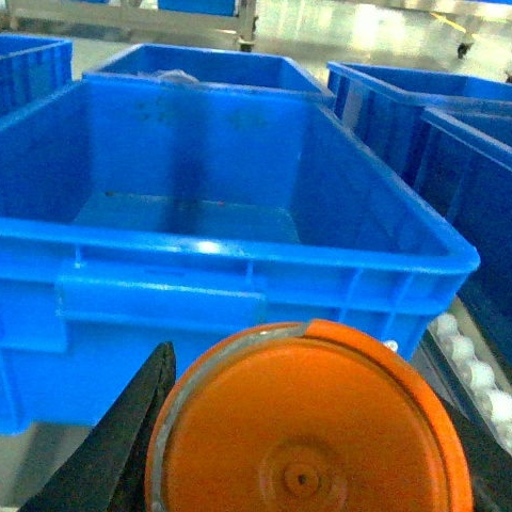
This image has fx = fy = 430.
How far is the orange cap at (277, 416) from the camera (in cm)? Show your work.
True span: about 4.2 cm
Opposite edges: (158, 416), (448, 416)
Apparent span = 448 - 158 = 290 px
Distance = focal length * true span / apparent span = 430 * 4.2 / 290 = 6.2 cm
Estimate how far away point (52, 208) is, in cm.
46.7
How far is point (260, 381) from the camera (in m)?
0.06
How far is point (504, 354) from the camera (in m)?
0.41
